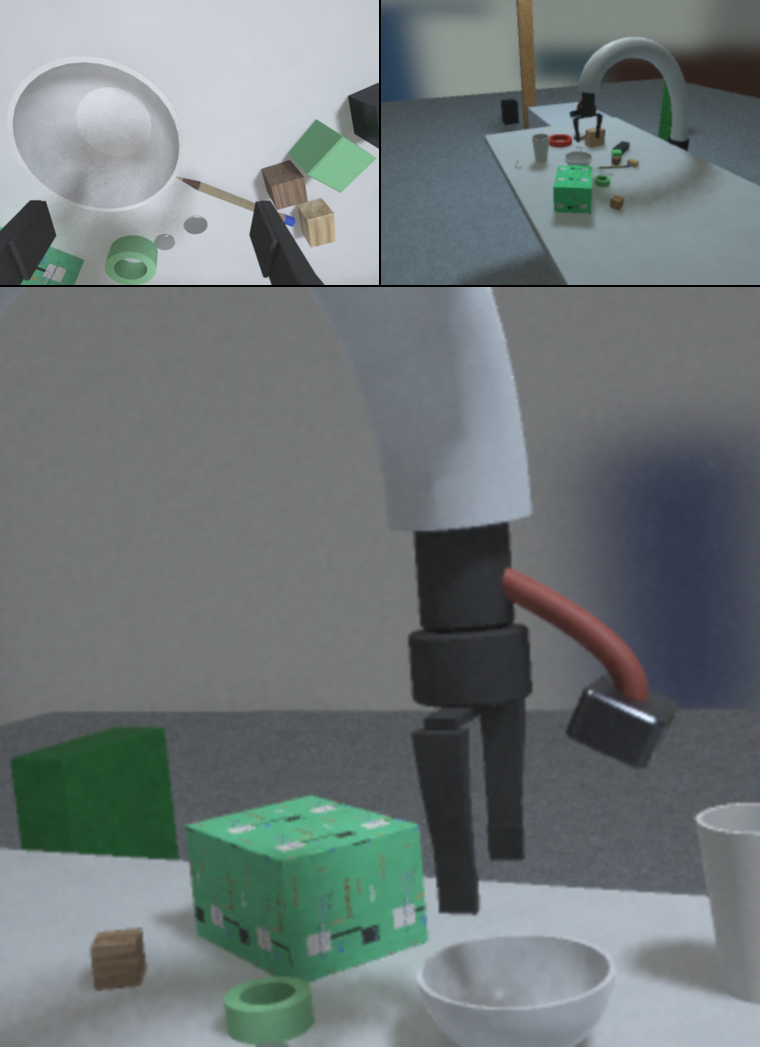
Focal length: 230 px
viewer distance to the coin at [195, 225]:
22.6 cm.
camera depth of the block at [284, 184]:
18.0 cm.
dist the block at [284, 184] to the coin at [195, 225]:
9.5 cm.
